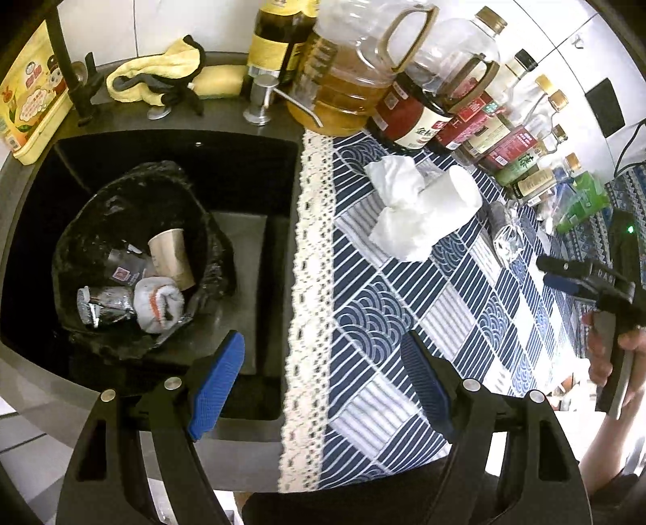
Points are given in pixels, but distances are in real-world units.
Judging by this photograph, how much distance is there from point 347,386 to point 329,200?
0.619ft

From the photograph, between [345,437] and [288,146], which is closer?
[345,437]

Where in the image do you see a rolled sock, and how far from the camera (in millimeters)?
(160, 305), 256 millimeters

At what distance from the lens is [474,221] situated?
0.343 metres

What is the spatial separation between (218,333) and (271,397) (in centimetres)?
18.8

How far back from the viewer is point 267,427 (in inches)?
7.28

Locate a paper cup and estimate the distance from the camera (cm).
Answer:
(171, 258), 29.4 cm

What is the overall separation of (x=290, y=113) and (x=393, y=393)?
0.356m

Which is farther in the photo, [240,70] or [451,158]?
[451,158]

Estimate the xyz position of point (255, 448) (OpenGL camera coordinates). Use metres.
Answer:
(-0.062, -0.161, -0.176)

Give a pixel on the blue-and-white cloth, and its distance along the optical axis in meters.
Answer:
[404,323], 0.253 meters

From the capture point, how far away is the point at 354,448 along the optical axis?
19.9cm

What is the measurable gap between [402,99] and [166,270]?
38.4 cm

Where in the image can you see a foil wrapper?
(103, 305)

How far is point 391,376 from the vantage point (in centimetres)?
23.3

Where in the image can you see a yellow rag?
(156,77)

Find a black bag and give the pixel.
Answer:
(100, 210)

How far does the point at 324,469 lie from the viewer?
0.602 feet

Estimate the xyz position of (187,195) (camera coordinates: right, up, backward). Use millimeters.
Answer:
(-176, 96, -276)

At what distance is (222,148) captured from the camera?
27.1 centimetres

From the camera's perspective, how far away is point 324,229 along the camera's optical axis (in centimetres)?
24.9

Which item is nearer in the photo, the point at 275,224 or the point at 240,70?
the point at 240,70

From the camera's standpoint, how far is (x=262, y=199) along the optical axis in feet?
1.249
